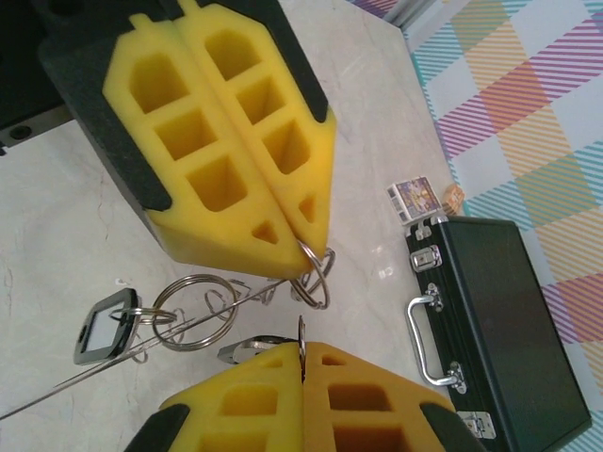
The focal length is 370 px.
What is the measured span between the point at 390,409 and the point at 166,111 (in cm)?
7.0

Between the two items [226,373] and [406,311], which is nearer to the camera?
[226,373]

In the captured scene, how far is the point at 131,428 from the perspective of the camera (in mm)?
263

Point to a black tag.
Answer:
[102, 327]

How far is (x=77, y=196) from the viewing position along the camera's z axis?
30.0 centimetres

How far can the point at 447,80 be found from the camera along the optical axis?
2.344 feet

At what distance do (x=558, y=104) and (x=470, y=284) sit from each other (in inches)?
13.29

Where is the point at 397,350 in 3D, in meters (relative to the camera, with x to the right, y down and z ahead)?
(0.117, 0.144, 0.431)

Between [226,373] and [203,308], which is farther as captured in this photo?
[203,308]

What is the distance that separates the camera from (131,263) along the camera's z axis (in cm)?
30.4

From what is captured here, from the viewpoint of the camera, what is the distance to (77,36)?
7.1 centimetres

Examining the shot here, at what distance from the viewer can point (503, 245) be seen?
527mm

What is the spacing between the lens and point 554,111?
562 mm

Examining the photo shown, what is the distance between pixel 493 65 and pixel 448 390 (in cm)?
54.6

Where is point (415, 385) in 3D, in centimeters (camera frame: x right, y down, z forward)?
(2.2, 3.0, 6.9)

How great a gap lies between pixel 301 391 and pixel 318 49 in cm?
58.8

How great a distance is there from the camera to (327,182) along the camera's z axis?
9.0 centimetres

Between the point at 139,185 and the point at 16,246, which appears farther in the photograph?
the point at 16,246
